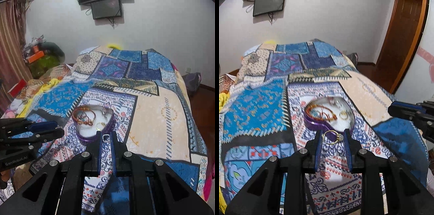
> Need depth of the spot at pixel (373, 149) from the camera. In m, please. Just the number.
0.168
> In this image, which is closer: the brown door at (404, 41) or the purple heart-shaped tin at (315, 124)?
purple heart-shaped tin
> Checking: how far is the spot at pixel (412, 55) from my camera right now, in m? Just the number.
0.686
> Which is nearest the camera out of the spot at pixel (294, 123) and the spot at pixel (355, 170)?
spot at pixel (355, 170)
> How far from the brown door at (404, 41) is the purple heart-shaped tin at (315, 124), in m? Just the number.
1.965
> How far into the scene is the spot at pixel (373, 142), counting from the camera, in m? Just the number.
0.181
